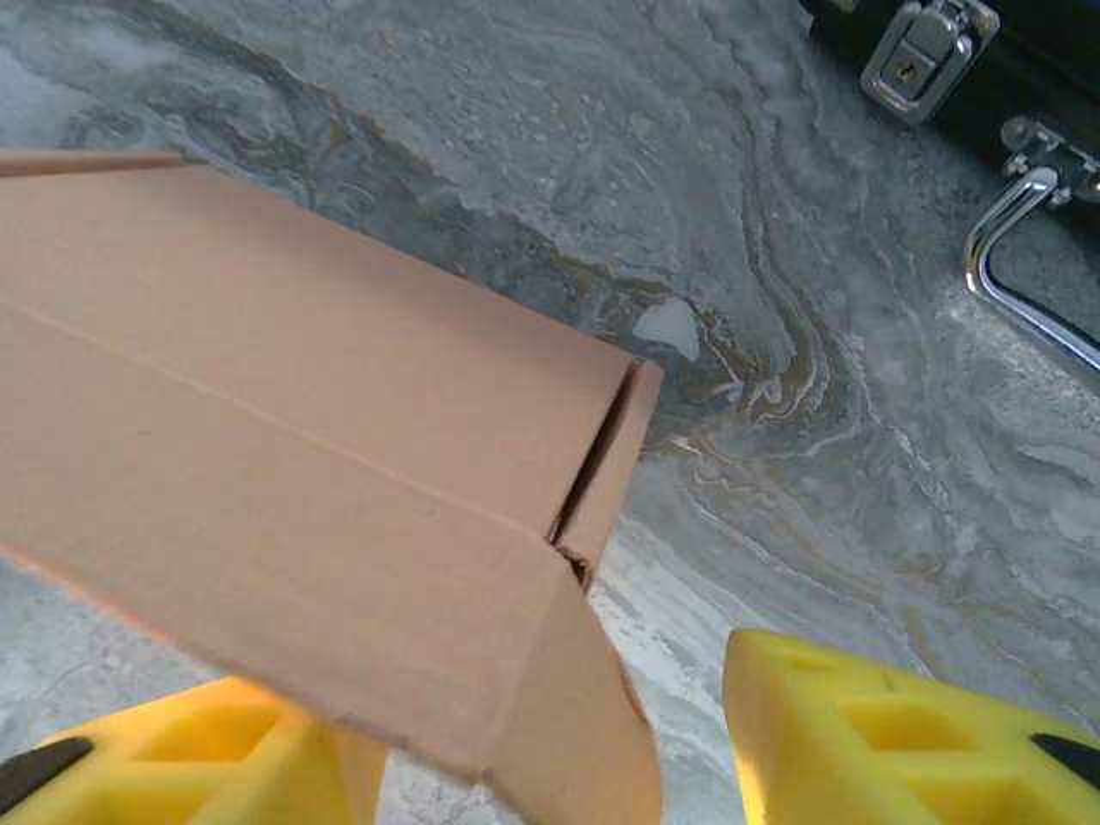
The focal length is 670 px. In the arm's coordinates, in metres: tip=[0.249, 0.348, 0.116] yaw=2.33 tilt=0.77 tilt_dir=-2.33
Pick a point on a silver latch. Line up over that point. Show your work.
Silver latch: at (934, 42)
Where the gripper would land: (578, 652)
Offset right in the picture: about 0.107 m
Offset up in the picture: about 0.162 m
Picture right, in the arm's axes = (cos(yaw), sin(yaw)) = (cos(2.33), sin(2.33)) = (-0.688, 0.725)
Picture up, in the arm's axes = (-sin(yaw), cos(yaw)) = (-0.725, -0.688)
Move = offset right * picture right + offset up * picture up = 0.107 * (-0.688, 0.725) + 0.162 * (-0.725, -0.688) = (-0.191, -0.034) m
New position = tip + move = (0.249, 0.348) + (-0.191, -0.034) = (0.058, 0.314) m
Distance to move = sqrt((-0.191)^2 + (-0.034)^2) = 0.194 m
Lined up before the move (within 0.02 m)? 0.194 >= 0.02, so no
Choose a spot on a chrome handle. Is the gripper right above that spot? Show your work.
Chrome handle: at (1040, 181)
Where the gripper would land: (578, 652)
Offset right in the picture: about 0.135 m
Offset up in the picture: about 0.123 m
Picture right, in the arm's axes = (cos(yaw), sin(yaw)) = (cos(2.33), sin(2.33)) = (-0.688, 0.725)
Picture up, in the arm's axes = (-sin(yaw), cos(yaw)) = (-0.725, -0.688)
Move = offset right * picture right + offset up * picture up = 0.135 * (-0.688, 0.725) + 0.123 * (-0.725, -0.688) = (-0.182, 0.013) m
New position = tip + move = (0.249, 0.348) + (-0.182, 0.013) = (0.067, 0.361) m
Distance to move = sqrt((-0.182)^2 + 0.013^2) = 0.182 m
Lined up (within 0.02 m)? 0.182 >= 0.02, so no
